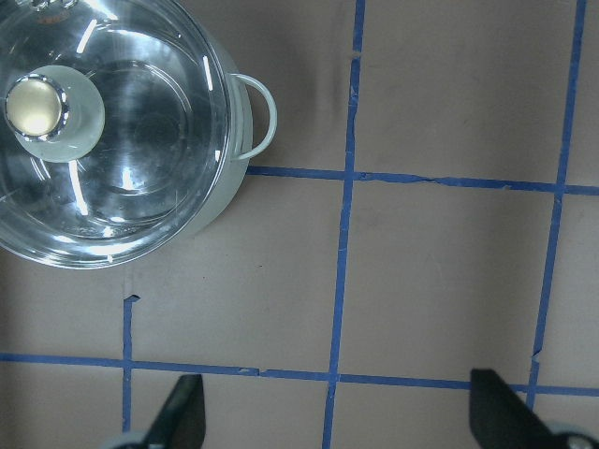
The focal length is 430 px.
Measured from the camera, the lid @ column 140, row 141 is 15 in away.
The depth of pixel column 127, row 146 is 15 in.
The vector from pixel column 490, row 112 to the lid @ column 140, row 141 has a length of 14 in.
